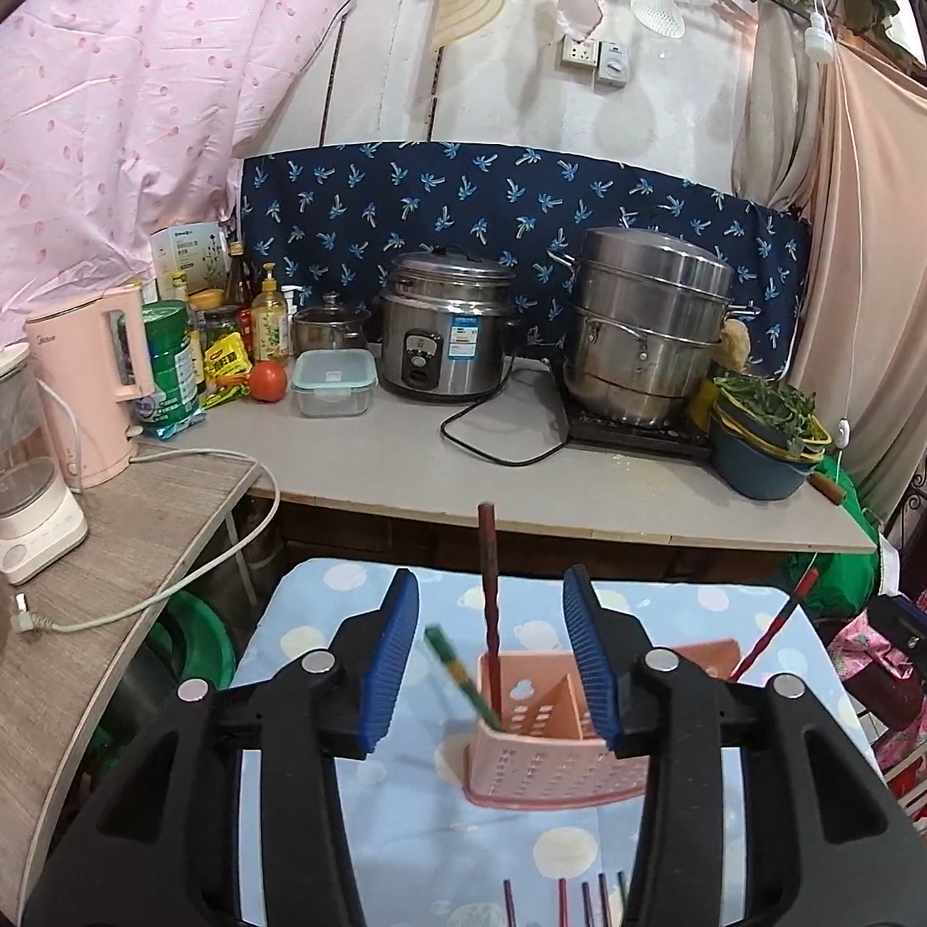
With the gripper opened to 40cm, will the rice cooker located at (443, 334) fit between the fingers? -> Yep
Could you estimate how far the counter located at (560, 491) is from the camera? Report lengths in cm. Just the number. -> 61.5
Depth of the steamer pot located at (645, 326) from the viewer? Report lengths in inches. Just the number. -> 24.9
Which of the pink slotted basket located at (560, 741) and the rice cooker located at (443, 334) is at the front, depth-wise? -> pink slotted basket
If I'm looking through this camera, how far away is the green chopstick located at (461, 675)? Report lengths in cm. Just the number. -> 18.2
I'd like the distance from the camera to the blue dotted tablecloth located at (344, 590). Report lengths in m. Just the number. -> 0.457
